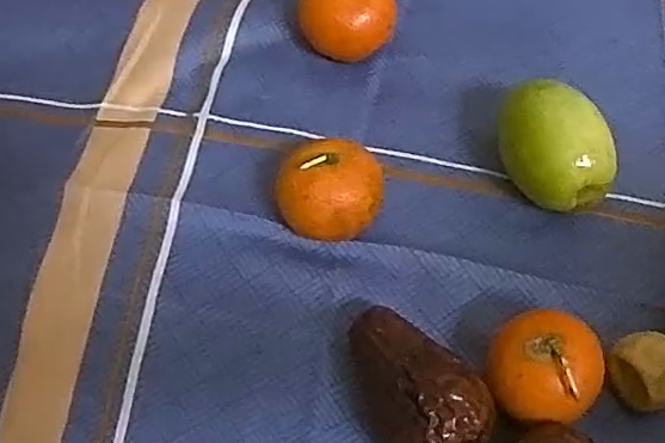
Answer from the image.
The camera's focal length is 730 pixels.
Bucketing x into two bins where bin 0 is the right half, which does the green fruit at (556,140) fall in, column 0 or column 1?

column 0

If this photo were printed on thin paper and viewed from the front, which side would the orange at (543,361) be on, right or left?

right

